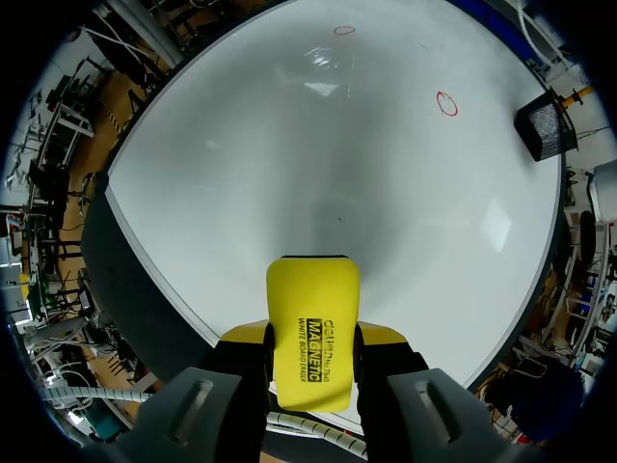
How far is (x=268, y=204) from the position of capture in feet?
0.540

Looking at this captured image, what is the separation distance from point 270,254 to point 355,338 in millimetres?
99

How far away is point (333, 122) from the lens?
16.2 centimetres

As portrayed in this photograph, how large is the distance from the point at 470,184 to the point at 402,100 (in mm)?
110

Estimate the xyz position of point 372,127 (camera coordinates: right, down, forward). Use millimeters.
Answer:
(54, -98, 160)

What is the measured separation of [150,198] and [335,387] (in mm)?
245

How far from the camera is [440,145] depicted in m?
0.157

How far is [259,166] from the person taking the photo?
165 millimetres

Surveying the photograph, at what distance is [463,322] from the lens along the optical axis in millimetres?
156

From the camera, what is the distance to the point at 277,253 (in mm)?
165

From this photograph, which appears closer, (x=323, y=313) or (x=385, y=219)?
(x=323, y=313)

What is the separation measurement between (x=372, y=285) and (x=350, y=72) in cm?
21.4

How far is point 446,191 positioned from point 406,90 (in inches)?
4.57

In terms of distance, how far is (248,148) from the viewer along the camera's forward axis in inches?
6.52

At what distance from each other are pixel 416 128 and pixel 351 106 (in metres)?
0.067

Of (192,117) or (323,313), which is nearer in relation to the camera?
(323,313)

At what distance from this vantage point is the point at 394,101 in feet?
0.521

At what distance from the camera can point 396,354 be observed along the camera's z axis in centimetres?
6.6

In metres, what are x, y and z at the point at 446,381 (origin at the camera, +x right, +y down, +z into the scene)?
(0.044, 0.048, 0.043)

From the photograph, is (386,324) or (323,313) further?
(386,324)

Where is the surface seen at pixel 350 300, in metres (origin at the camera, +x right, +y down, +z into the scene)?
(0.018, 0.031, 0.094)
